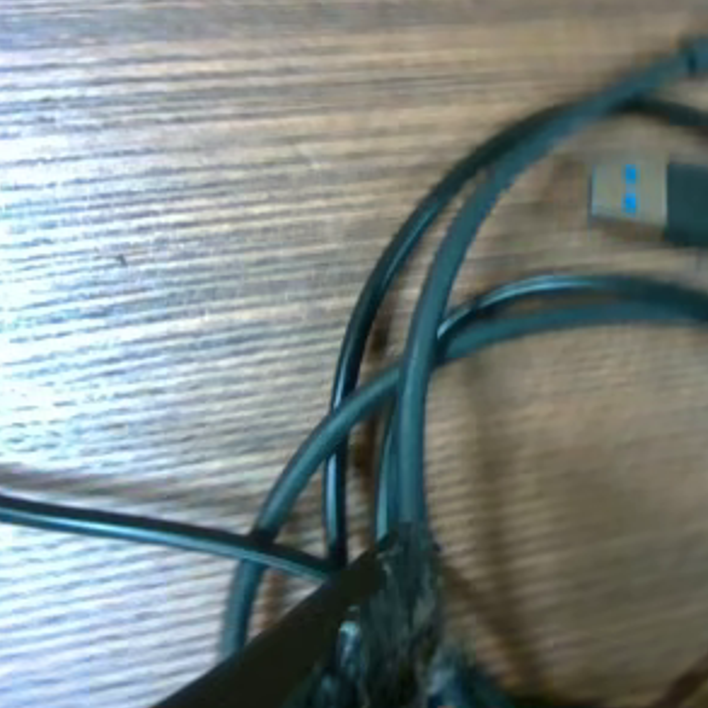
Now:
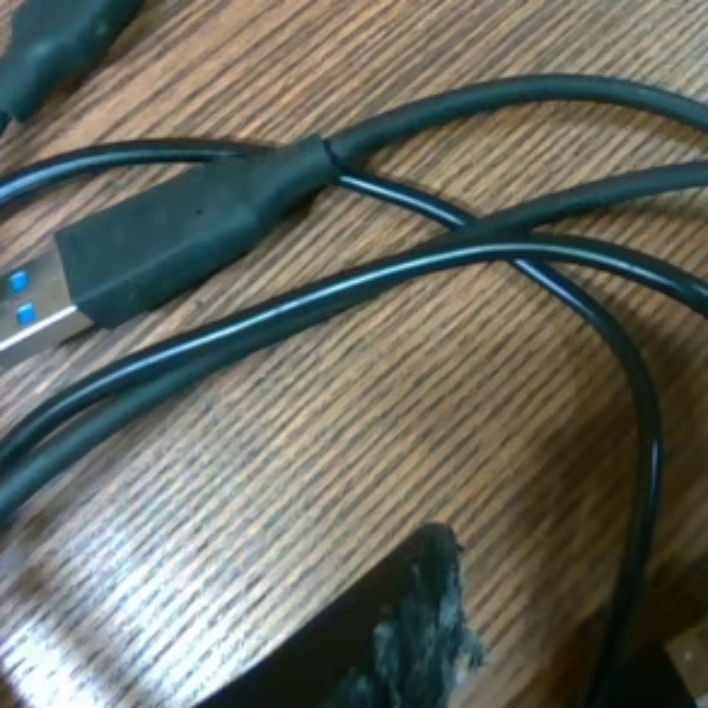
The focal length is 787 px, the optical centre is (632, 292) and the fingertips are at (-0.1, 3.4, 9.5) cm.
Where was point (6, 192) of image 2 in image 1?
[652, 107]
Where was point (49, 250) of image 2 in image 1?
[659, 168]
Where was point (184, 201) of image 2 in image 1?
out of view
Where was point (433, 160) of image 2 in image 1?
out of view
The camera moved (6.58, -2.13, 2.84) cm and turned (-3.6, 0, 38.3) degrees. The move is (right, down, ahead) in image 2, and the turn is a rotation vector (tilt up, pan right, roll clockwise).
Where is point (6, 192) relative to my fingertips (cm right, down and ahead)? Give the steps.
Match in image 1: (652, 107)
Lens distortion: small
With the camera's turn undone = (652, 107) rotated by (3.6, 0, -38.3) degrees = (515, 86)
Shift in x = 515 - 6 = 509 px
Pixels from centre = 515 - 632 = -117 px
Depth = (focal length * move right - pixels from centre * move ahead) / shift = (787 * 6.58 - (-117) * 2.84) / 509 = (5178.46 - (-332.28)) / 509 = 5510.74 / 509 = 10.8 cm
Right of the camera = (x - centre x) * depth / focal length = (6 - 632) * 10.8 / 787 = -8.6 cm
Down from the camera = (y - centre y) * depth / focal length = (192 - 292) * 10.8 / 787 = -1.4 cm
Offset = (right, down, depth) - fingertips = (-8.6, -1.4, 10.8) - (-0.1, 3.4, 9.5) = (-8.5, -4.8, 1.3) cm
Between the fingers? no
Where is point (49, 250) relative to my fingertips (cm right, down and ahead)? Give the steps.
Match in image 1: (659, 168)
Lens distortion: small
With the camera's turn undone = (659, 168) rotated by (3.6, 0, -38.3) degrees = (560, 130)
Shift in x = 560 - 49 = 511 px
Pixels from centre = 560 - 632 = -72 px
Depth = (focal length * move right - pixels from centre * move ahead) / shift = (787 * 6.58 - (-72) * 2.84) / 511 = (5178.46 - (-204.48)) / 511 = 5382.94 / 511 = 10.5 cm
Right of the camera = (x - centre x) * depth / focal length = (49 - 632) * 10.5 / 787 = -7.8 cm
Down from the camera = (y - centre y) * depth / focal length = (250 - 292) * 10.5 / 787 = -0.6 cm
Offset = (right, down, depth) - fingertips = (-7.8, -0.6, 10.5) - (-0.1, 3.4, 9.5) = (-7.7, -4.0, 1.0) cm
Between the fingers? no
